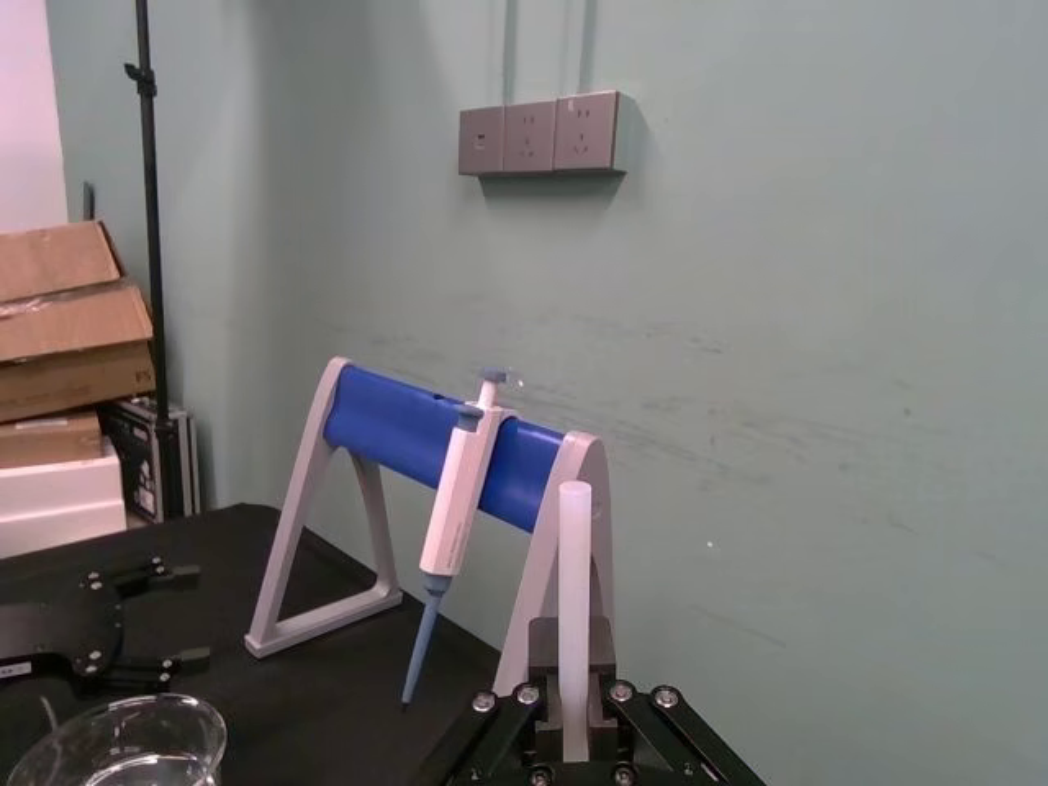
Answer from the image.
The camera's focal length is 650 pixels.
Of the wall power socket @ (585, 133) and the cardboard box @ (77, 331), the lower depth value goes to the wall power socket.
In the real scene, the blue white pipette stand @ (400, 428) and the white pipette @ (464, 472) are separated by 4.3 inches, point to point.
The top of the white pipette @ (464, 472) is 10.8 inches above the table.
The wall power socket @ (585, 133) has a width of 3.5 inches.
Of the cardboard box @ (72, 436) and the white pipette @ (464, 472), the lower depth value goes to the white pipette.
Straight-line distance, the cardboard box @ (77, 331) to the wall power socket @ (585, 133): 56.5 inches.
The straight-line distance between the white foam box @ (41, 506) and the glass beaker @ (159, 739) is 59.2 inches.
